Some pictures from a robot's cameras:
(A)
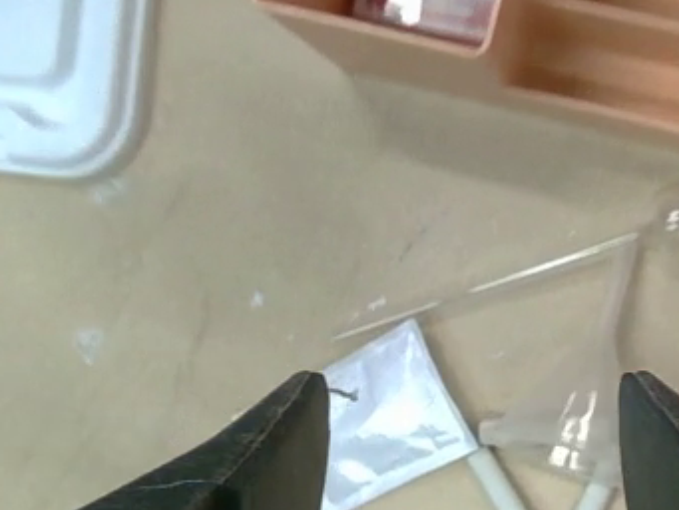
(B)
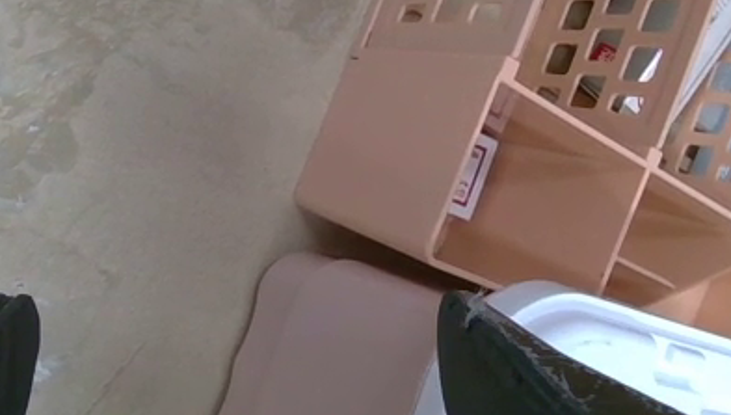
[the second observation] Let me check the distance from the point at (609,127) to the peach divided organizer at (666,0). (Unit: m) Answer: 0.057
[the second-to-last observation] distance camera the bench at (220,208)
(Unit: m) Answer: 0.396
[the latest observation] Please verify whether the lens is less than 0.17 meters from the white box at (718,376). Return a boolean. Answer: false
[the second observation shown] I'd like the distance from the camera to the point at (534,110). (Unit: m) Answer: 0.278
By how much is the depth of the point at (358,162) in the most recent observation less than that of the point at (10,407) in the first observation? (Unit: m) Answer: 0.128
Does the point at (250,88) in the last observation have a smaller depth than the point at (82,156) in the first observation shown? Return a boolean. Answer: true
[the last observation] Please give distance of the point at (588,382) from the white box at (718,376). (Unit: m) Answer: 0.153
